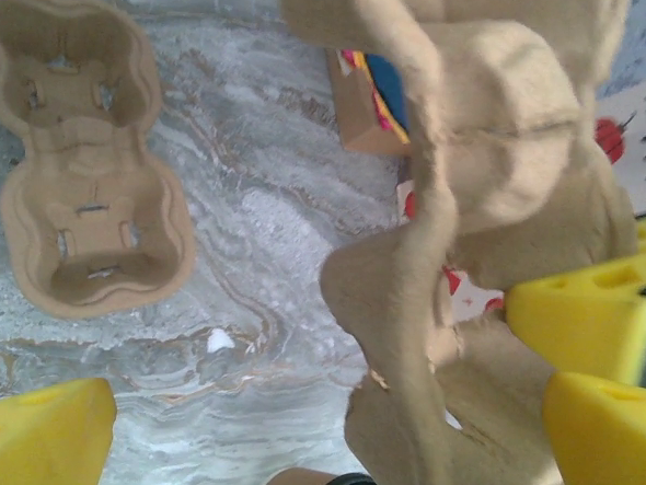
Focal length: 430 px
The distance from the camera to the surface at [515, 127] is 7 cm.
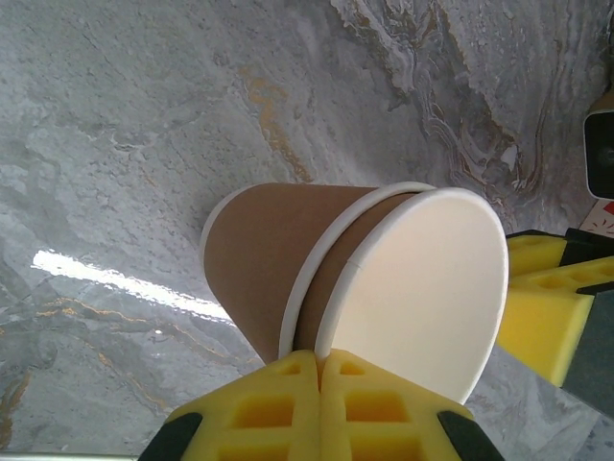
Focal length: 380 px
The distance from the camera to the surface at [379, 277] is 13 cm.
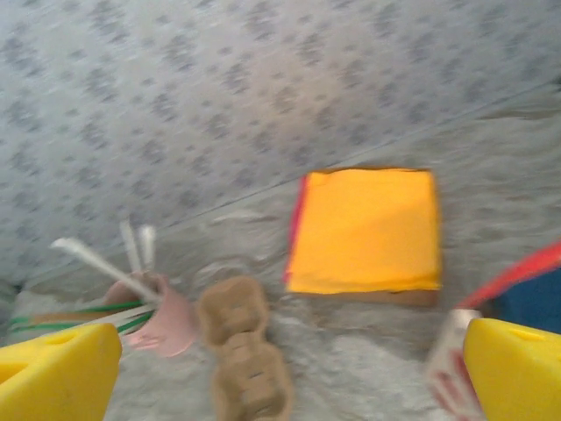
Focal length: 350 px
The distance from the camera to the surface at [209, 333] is 49 cm.
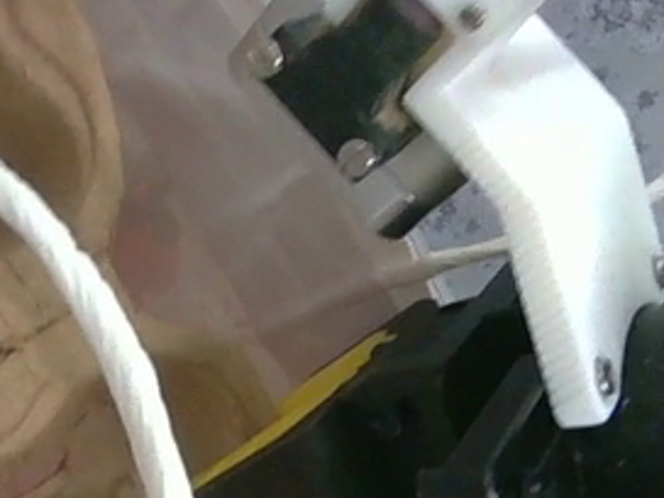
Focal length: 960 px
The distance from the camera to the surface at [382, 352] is 17 cm.
